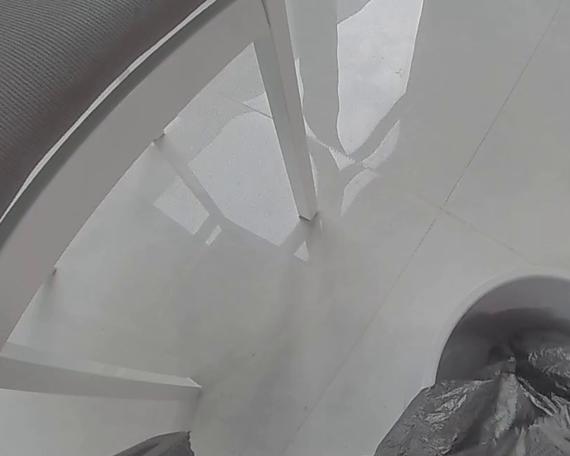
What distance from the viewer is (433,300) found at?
507mm

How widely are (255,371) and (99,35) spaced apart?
456mm

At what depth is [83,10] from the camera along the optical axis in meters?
0.170

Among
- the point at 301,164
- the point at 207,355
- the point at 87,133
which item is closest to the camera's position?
the point at 87,133

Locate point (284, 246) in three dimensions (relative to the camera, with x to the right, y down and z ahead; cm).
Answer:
(-0.1, 2.9, 58.4)

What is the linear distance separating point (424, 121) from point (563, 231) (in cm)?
32.8

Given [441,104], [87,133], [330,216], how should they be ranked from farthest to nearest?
[441,104]
[330,216]
[87,133]

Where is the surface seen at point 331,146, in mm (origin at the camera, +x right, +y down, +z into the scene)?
(83, -148, 657)

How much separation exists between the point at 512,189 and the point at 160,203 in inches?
24.80

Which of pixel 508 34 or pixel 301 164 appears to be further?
pixel 508 34

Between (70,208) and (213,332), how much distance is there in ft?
1.211

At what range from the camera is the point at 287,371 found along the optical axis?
0.498 metres

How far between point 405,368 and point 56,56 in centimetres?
50.6

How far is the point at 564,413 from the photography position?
0.244 meters

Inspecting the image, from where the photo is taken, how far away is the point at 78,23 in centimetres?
16.6

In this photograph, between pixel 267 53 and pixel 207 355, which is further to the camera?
pixel 207 355

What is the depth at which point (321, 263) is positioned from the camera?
0.560m

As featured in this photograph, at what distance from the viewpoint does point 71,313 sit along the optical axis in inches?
23.33

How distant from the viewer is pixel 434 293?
0.512 m

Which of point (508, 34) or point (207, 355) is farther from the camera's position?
point (508, 34)

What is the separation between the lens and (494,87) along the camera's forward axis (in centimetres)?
67.4

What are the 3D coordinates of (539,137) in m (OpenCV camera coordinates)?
(0.494, -0.191, 0.605)

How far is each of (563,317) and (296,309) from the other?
358 millimetres
